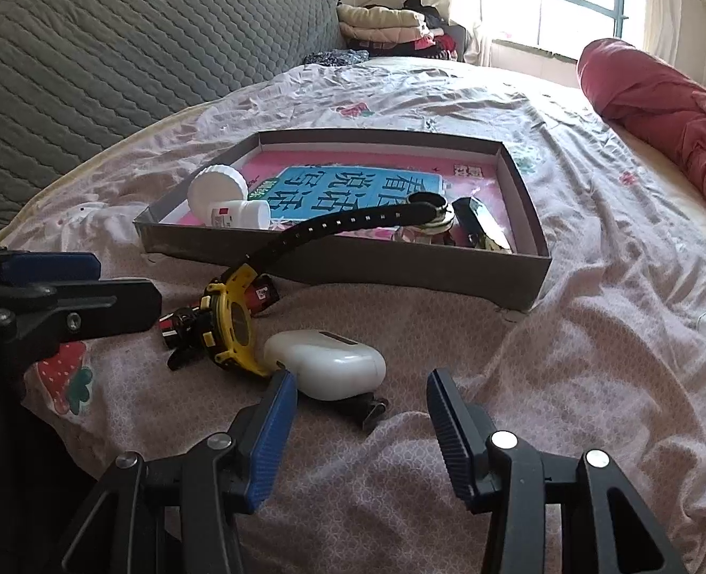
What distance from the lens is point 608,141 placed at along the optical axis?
1.525ft

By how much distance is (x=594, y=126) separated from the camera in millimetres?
539

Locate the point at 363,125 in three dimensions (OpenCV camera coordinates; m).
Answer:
(0.015, -0.257, 0.478)

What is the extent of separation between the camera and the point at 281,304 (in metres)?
0.20

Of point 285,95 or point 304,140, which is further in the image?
point 285,95

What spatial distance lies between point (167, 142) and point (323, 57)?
42.87 inches

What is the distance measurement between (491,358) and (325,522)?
10.7cm

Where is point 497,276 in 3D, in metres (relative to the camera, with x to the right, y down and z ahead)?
(0.080, -0.006, 0.170)

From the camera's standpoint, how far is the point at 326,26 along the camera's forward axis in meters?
1.32

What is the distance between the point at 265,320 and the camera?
0.19 metres

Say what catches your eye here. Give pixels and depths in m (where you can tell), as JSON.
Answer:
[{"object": "white round jar", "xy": [216, 188], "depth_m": 0.236}, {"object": "small dark box", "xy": [479, 218], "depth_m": 0.203}, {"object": "white earbud case", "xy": [325, 363], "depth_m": 0.131}, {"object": "grey cardboard tray", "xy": [420, 277], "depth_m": 0.184}, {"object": "grey padded headboard", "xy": [127, 52]}, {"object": "white pill bottle", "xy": [240, 214], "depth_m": 0.229}]

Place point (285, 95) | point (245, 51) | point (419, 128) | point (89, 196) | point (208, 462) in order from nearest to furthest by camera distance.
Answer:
point (208, 462)
point (89, 196)
point (419, 128)
point (285, 95)
point (245, 51)

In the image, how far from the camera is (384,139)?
353 mm

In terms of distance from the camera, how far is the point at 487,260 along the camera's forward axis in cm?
16.5

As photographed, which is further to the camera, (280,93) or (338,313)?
(280,93)

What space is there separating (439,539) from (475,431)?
0.07 m

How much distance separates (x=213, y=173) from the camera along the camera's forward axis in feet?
0.75

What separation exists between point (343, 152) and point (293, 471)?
342 mm
